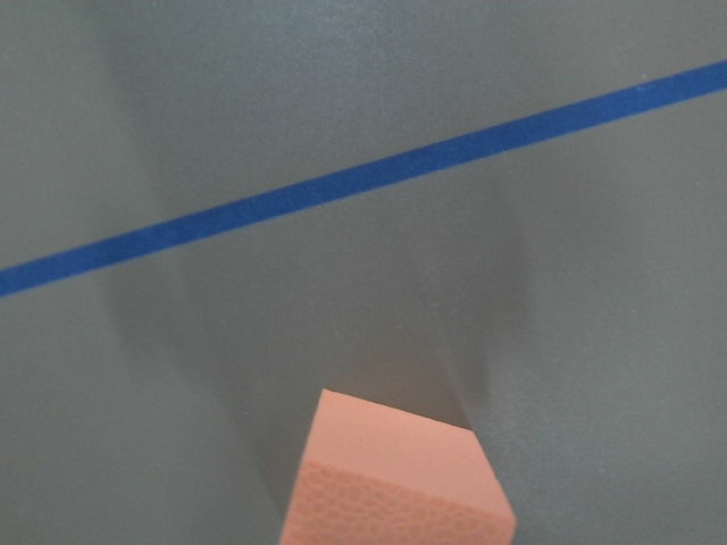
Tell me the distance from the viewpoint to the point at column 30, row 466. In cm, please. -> Roughly 20.9cm
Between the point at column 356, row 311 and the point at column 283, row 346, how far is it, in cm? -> Roughly 3.1cm
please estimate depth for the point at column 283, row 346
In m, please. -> Roughly 0.203m
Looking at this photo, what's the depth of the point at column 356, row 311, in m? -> Roughly 0.201m
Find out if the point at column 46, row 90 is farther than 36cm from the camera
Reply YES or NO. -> NO
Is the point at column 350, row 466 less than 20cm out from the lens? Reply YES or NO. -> YES
